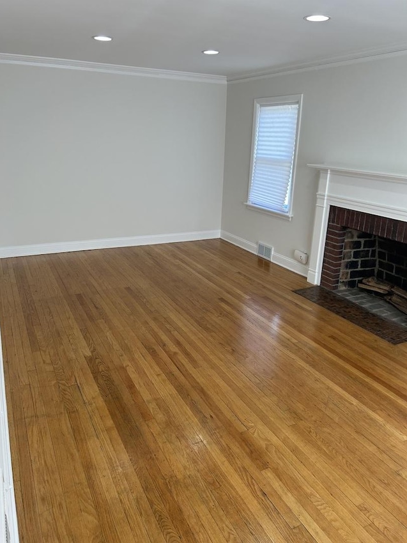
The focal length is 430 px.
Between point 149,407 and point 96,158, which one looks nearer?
point 149,407

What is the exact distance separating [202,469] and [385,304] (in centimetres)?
287

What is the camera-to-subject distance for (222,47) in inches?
154

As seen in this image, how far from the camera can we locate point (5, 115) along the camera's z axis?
194 inches

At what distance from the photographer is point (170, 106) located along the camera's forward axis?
5.79 metres

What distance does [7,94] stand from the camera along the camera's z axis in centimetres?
488

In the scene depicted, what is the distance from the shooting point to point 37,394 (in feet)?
8.62

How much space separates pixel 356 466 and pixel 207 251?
405cm

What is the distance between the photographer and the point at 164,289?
4457mm

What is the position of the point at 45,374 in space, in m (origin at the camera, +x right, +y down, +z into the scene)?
(-1.06, 0.69, 2.85)

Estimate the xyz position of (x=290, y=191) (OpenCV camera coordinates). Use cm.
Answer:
(104, -96, 508)

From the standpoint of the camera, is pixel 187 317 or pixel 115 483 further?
pixel 187 317

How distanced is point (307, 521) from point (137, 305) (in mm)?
2548

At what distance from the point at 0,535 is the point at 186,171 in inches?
220

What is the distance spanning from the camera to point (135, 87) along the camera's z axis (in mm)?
5501

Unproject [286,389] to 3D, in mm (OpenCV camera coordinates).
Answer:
(543, 771, 2780)

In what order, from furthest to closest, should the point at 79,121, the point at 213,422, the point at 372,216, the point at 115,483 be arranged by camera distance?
the point at 79,121 → the point at 372,216 → the point at 213,422 → the point at 115,483

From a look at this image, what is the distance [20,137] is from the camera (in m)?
5.05

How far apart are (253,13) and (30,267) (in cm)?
360

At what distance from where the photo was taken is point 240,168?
602 centimetres

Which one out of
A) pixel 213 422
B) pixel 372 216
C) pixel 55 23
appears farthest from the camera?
pixel 372 216

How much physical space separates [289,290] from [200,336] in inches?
58.6

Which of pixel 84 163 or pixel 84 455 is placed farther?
pixel 84 163
